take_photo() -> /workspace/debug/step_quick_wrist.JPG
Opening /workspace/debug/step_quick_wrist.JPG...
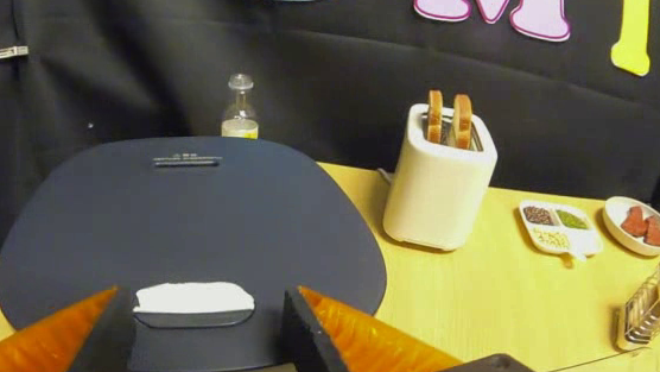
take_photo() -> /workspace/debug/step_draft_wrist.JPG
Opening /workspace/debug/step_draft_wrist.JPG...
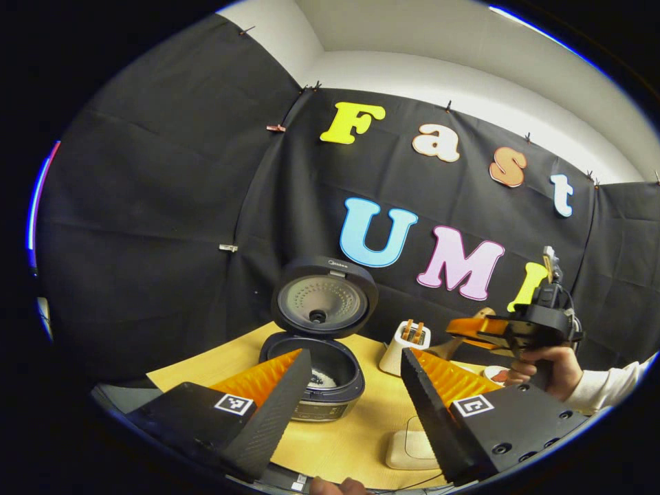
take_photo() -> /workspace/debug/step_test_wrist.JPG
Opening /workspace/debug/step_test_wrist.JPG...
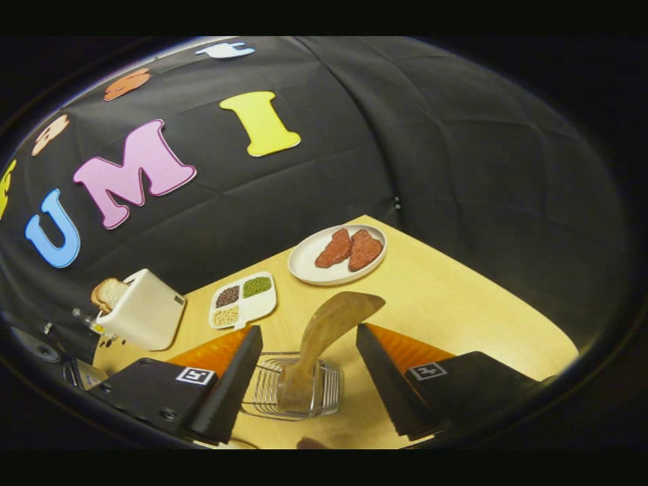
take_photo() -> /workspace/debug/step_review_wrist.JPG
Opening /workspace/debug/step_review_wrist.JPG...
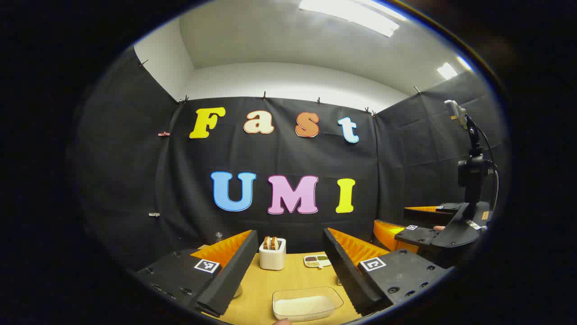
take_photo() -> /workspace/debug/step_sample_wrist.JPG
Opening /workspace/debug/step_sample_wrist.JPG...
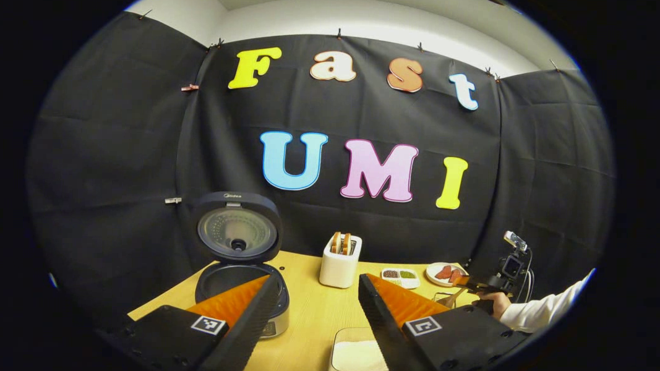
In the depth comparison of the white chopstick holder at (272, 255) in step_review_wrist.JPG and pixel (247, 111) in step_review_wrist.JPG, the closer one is the white chopstick holder at (272, 255) in step_review_wrist.JPG.
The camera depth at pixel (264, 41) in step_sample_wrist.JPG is 90.4 centimetres.
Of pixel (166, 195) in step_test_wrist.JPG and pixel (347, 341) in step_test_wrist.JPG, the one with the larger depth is pixel (166, 195) in step_test_wrist.JPG.
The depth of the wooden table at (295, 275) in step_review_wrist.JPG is 55.7 centimetres.
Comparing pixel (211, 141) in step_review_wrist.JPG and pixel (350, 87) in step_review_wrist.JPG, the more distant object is pixel (350, 87) in step_review_wrist.JPG.
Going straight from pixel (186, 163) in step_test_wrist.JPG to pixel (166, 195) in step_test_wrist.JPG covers 10.6 centimetres.
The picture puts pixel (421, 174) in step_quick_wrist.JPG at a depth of 49.6 centimetres.
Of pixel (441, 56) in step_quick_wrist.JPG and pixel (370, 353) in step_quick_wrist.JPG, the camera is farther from pixel (441, 56) in step_quick_wrist.JPG.
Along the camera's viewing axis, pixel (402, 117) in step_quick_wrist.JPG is 79.4 centimetres out.
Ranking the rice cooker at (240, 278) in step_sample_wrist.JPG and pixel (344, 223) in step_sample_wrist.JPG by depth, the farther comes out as pixel (344, 223) in step_sample_wrist.JPG.
